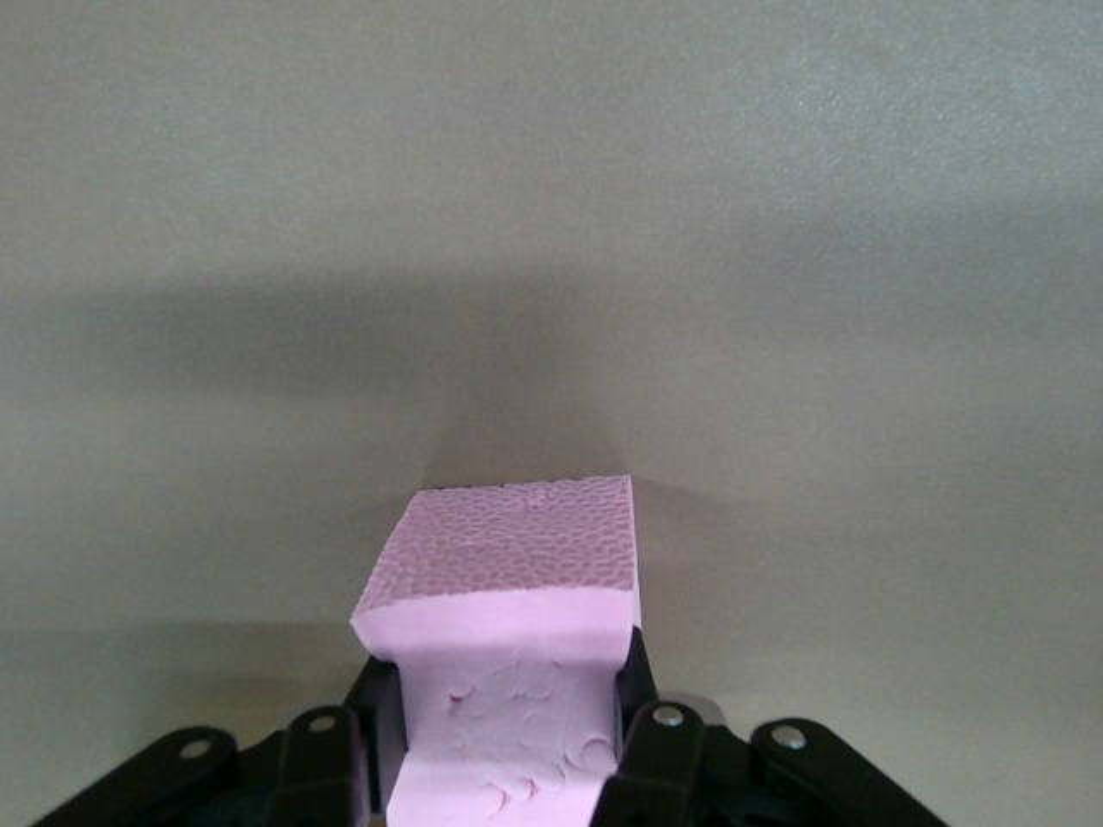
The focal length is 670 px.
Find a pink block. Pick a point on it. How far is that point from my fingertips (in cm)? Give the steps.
Where the fingertips would meet: pixel (511, 659), depth ≈ 16.4 cm
Pink block: pixel (500, 602), depth ≈ 13.0 cm
Ahead = object depth − fingertip depth = 13.0 − 16.4 = -3.4 cm
Right of the fingertips ≈ 0.0 cm
Down from the fingertips ≈ -2.4 cm
Straight-line distance = √(ahead² + right² + down²) = √((-3.4)² + 0.0² + (-2.4)²) = 4.2 cm
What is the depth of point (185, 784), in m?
0.098
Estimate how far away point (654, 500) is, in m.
0.185
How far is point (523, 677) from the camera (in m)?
0.135
